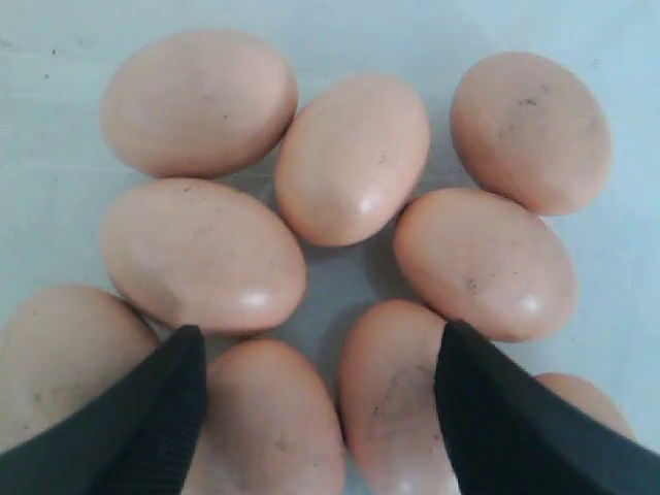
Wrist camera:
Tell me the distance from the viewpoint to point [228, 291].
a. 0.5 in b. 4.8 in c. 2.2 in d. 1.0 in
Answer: b
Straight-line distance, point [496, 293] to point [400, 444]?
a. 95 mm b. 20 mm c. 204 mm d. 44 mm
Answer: d
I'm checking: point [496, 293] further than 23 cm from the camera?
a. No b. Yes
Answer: a
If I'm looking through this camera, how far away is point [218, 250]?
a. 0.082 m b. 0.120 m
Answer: b
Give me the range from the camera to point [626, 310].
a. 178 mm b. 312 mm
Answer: a
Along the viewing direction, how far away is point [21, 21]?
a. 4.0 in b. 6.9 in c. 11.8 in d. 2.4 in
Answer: b
